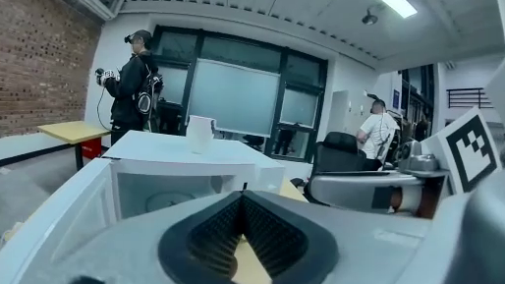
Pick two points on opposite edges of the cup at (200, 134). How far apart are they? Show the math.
Actual span ≈ 7.2 cm
Edge pixels: (186, 134), (213, 134)
Apparent span = 213 - 186 = 27 px
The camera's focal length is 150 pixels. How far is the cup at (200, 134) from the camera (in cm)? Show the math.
Distance from the camera = focal length × actual span / apparent span = 150 × 7.2 / 27 = 40.0 cm
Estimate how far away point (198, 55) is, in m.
2.48
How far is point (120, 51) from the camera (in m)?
2.06
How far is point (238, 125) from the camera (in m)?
2.62
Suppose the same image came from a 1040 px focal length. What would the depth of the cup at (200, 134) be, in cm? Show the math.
Distance from the camera = focal length × actual span / apparent span = 1040 × 7.2 / 27 = 277.3 cm
